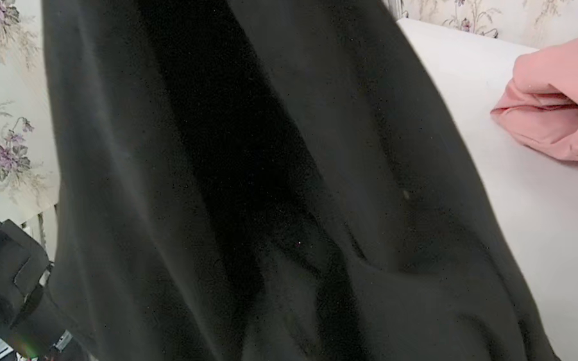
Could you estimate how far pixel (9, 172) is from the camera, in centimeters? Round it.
~71 cm
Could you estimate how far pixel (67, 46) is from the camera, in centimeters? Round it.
~10 cm
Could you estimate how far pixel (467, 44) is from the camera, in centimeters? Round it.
~74 cm
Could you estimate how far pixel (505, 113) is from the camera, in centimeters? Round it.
~55 cm
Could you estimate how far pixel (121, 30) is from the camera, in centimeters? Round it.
~10 cm
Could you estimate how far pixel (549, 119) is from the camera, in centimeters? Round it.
~48 cm
